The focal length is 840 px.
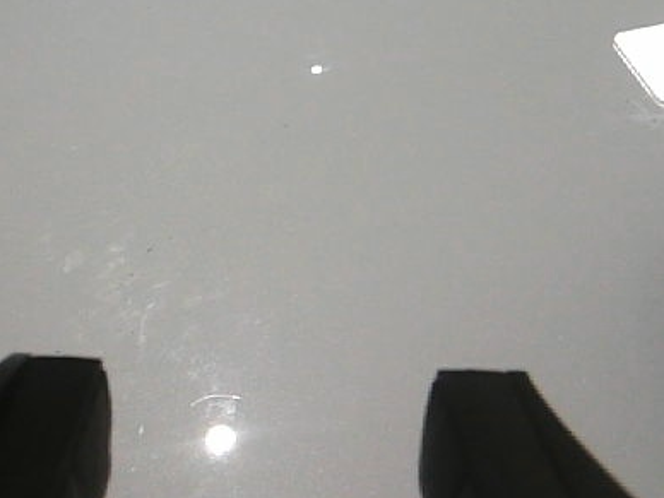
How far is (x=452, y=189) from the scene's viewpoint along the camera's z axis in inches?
17.31

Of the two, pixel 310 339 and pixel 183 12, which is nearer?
pixel 310 339

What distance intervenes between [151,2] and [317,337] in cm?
31.8

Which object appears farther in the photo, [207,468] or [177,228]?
[177,228]

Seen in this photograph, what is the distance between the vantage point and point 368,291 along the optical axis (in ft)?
1.30

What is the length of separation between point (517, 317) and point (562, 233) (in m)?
0.06

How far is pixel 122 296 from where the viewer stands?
0.41 m

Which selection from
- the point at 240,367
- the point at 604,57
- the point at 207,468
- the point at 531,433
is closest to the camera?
the point at 531,433

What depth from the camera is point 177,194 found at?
0.45 metres

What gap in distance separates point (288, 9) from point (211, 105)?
107 mm

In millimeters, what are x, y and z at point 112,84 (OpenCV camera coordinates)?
(-139, -104, 522)

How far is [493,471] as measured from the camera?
9.3 cm

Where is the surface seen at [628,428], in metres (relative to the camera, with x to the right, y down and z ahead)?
(0.116, 0.071, 0.344)

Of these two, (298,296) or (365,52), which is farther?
(365,52)

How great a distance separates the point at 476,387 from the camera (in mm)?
108

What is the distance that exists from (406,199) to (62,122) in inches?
8.55

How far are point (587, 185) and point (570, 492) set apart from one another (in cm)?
36.5

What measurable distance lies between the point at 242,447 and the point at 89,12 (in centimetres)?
36.5

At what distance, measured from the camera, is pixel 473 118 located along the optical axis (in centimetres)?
47.6

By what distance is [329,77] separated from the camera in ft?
1.67

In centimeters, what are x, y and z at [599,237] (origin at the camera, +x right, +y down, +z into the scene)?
(12.7, -0.6, 41.1)

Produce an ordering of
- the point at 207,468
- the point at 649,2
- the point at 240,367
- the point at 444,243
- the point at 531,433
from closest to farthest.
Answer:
1. the point at 531,433
2. the point at 207,468
3. the point at 240,367
4. the point at 444,243
5. the point at 649,2

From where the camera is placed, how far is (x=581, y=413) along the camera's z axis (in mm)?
350
